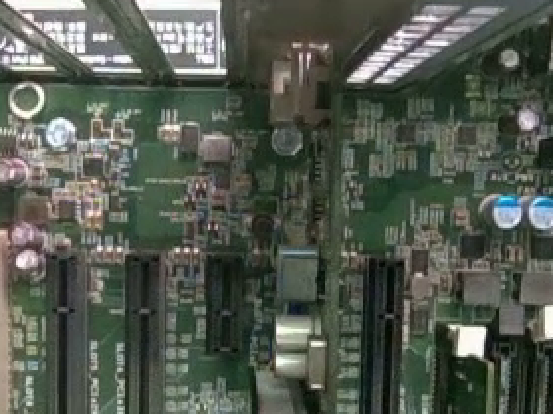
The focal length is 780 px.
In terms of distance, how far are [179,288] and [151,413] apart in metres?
0.034

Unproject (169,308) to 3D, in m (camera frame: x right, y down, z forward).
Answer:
(-0.028, 0.026, 0.202)

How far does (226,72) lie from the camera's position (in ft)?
0.607

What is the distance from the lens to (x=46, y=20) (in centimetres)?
13.7

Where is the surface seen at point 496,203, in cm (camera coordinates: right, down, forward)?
(5.5, -0.1, 19.9)

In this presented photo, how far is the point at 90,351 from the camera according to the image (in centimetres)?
20.1

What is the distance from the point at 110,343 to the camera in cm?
20.1

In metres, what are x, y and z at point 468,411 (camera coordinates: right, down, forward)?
(0.047, 0.050, 0.191)

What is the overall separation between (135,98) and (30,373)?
0.251ft

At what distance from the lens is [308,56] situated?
0.160 m

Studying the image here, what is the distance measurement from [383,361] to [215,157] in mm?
69

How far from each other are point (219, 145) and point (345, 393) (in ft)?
0.238

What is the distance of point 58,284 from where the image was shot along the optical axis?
7.78 inches

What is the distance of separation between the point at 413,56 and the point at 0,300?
4.59 inches

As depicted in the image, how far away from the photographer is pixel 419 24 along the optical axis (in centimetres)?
12.3

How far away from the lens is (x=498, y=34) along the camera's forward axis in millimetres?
132

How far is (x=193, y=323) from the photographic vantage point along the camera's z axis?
203 millimetres
